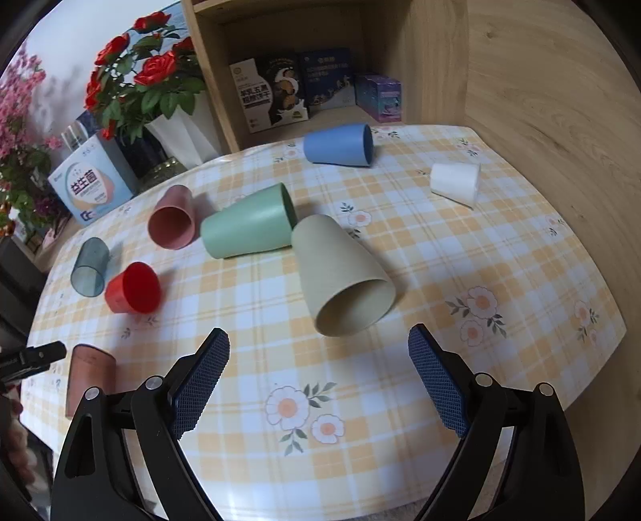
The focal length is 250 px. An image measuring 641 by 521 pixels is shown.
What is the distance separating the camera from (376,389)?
7.29 inches

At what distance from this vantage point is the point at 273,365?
21.1 centimetres

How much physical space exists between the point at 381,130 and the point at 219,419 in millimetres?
569

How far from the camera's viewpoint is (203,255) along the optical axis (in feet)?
1.018

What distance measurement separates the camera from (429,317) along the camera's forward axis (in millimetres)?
215

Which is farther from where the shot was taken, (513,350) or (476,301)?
(476,301)

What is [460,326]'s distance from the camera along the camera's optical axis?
0.667 feet

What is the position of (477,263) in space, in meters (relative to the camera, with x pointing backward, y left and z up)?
(-0.241, -0.185, 0.004)

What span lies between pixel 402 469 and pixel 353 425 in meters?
0.059

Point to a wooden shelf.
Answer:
(421, 60)

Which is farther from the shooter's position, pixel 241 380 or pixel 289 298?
pixel 289 298

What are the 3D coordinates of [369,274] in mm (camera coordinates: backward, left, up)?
(-175, -38, -6)

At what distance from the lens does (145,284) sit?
0.261 m

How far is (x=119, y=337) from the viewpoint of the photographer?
24.9 cm

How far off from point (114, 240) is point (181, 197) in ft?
0.796

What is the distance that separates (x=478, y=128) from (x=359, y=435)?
62.4cm

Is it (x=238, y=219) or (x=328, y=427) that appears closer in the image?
(x=328, y=427)

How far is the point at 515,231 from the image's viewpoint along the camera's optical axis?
259mm
